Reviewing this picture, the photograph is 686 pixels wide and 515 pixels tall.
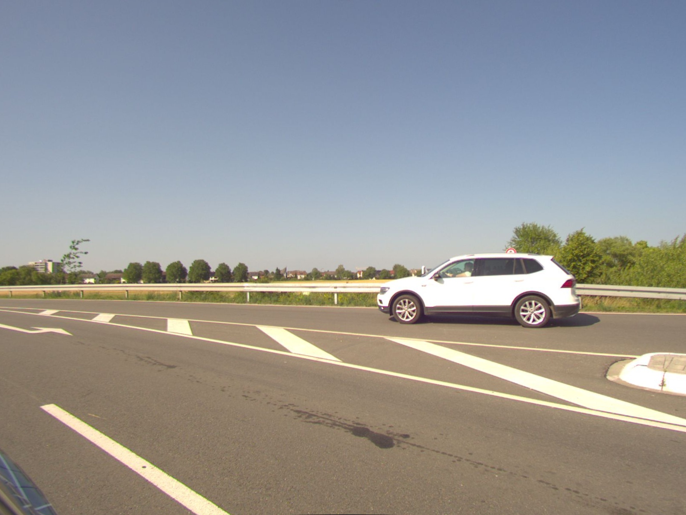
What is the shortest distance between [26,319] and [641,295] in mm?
18033

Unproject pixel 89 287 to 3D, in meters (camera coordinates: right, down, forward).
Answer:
(-13.38, 1.56, 22.75)

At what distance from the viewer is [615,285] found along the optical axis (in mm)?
8727

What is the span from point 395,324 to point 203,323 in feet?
16.2

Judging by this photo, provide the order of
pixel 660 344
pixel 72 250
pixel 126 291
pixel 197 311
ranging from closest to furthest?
pixel 660 344 < pixel 197 311 < pixel 126 291 < pixel 72 250

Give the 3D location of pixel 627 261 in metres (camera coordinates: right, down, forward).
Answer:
(52.15, 0.61, 77.74)

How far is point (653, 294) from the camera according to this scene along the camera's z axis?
1180cm

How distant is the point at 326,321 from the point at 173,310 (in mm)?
7044

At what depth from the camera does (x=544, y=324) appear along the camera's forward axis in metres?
9.62

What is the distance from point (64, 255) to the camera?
3257 centimetres

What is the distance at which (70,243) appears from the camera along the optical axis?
107 feet

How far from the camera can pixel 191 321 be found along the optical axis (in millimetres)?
11741

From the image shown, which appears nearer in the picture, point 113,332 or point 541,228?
point 113,332

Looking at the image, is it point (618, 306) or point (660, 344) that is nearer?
point (660, 344)

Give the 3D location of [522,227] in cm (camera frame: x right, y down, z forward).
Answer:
(2674, -440, 6326)

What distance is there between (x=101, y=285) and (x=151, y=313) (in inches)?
411

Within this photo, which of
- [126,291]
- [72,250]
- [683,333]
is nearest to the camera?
[683,333]

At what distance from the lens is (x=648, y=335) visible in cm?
781

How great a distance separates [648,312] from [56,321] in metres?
16.5

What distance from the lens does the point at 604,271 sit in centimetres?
888

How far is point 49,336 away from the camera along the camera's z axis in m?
9.62

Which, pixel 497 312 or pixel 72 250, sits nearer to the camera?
pixel 497 312

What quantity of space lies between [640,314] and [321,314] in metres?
8.52
